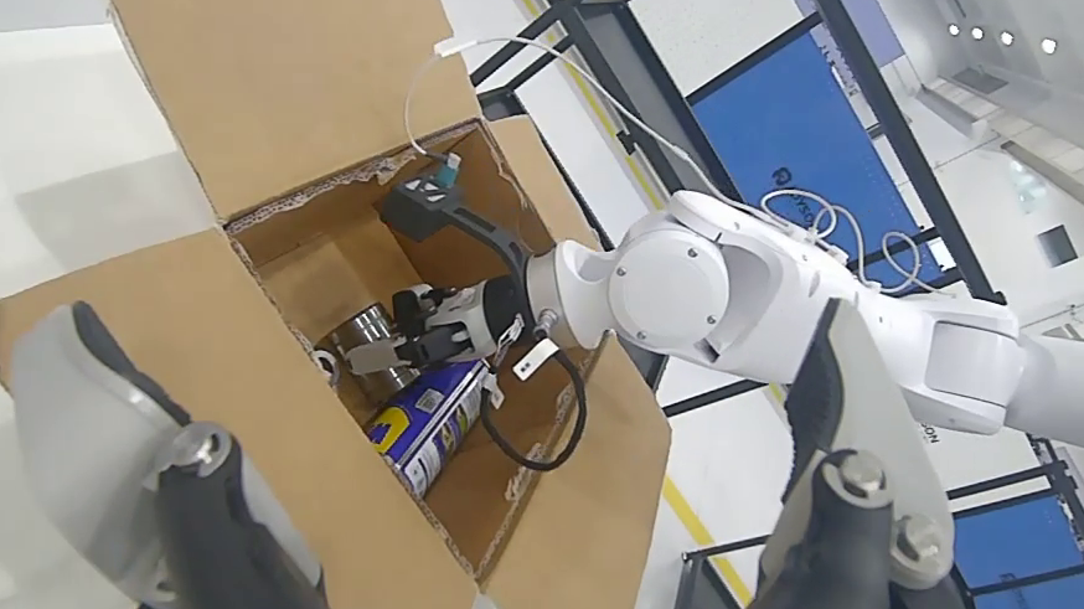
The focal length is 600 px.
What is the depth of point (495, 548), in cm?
33.7
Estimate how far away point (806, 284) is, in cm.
36.2
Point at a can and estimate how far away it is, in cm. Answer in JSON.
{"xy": [418, 433], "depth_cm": 44.5}
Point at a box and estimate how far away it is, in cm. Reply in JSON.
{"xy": [275, 73], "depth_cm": 32.2}
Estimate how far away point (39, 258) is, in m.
0.352
